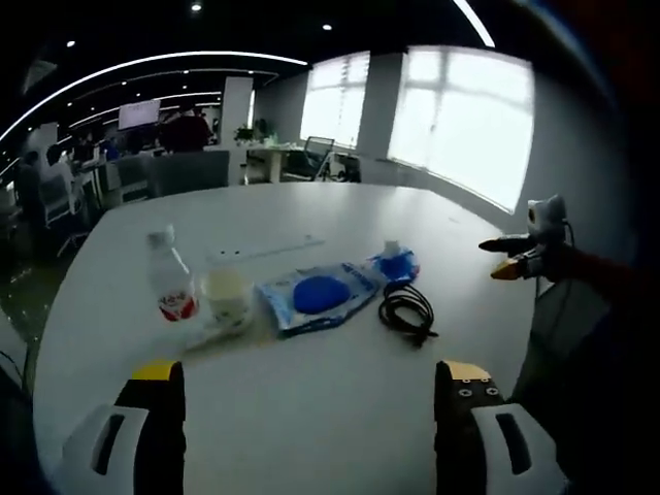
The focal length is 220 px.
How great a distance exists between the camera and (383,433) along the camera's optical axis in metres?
0.201

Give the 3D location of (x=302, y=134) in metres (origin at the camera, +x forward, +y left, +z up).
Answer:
(3.976, 0.374, 2.639)

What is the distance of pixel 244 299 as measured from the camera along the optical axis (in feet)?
0.907

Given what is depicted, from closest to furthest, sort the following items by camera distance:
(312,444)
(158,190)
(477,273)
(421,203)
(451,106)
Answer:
(312,444)
(477,273)
(158,190)
(421,203)
(451,106)

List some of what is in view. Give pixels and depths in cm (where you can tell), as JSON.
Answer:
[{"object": "bottle", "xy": [170, 277], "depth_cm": 20.3}, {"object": "white tabletop", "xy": [309, 211], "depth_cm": 73.9}, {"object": "coiled cable", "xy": [408, 311]}, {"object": "tissue pack", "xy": [393, 264], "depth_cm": 46.7}, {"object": "blue packet", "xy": [318, 294], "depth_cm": 38.3}]

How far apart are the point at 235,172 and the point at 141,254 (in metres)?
2.832

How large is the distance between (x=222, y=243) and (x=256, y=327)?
0.280 metres

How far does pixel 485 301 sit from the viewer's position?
17.26 inches

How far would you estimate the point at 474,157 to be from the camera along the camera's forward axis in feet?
5.454

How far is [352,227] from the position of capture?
674 mm

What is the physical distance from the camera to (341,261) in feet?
1.671

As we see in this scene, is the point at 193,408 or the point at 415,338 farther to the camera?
the point at 415,338

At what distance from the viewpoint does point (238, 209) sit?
0.701m

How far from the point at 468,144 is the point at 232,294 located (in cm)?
253.3

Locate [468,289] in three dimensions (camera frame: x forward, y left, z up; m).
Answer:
(0.475, -0.386, -0.070)

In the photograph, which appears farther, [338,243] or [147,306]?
[338,243]

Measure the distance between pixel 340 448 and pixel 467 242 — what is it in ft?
2.789

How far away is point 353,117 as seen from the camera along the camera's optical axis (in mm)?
2904
